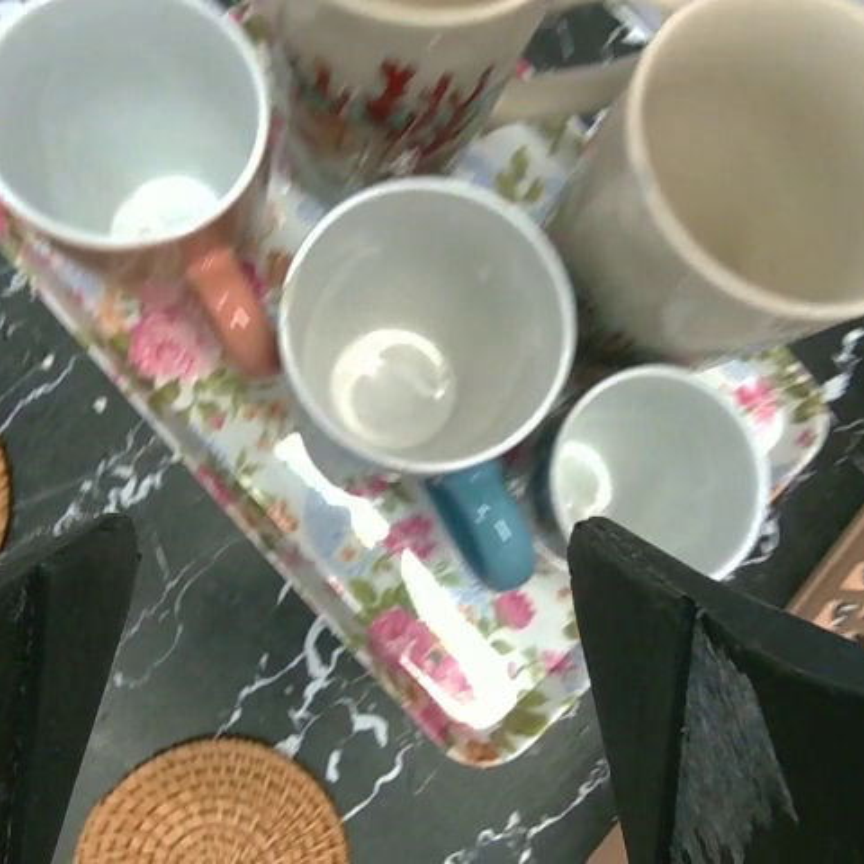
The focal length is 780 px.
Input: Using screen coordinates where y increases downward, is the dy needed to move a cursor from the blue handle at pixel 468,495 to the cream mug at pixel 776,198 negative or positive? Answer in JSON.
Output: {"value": "negative"}
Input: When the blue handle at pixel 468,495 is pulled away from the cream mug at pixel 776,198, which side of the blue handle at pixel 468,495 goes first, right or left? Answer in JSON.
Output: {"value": "left"}
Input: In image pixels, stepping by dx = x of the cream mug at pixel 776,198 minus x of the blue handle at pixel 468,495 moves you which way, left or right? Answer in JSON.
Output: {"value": "right"}
